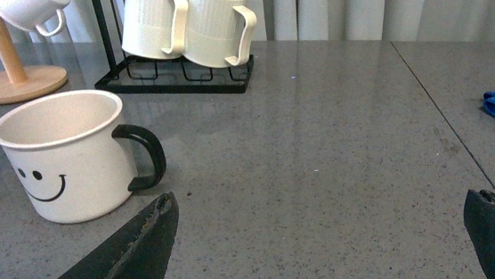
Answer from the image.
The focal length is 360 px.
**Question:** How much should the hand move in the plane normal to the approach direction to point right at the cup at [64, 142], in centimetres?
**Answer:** 16.9 centimetres left, 7.5 centimetres down

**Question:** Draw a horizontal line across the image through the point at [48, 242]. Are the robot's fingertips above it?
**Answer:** Yes

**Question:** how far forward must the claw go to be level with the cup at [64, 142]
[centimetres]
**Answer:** Approximately 14.1 centimetres

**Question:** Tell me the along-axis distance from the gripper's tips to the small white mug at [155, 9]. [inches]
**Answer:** Approximately 15.4 inches

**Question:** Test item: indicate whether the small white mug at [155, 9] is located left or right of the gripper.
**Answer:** Left

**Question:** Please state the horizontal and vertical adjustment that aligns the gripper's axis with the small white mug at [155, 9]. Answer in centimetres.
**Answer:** 17.3 centimetres left, 3.5 centimetres down

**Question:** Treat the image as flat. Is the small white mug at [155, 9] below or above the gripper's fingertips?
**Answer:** Above

